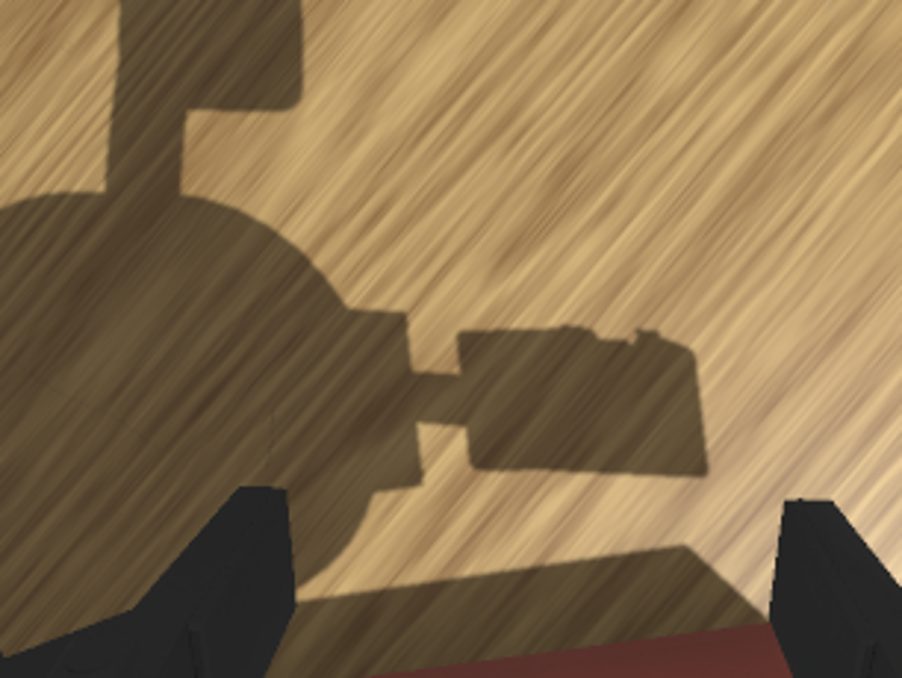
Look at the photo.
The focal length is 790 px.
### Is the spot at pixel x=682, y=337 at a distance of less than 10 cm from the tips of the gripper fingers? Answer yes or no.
Yes

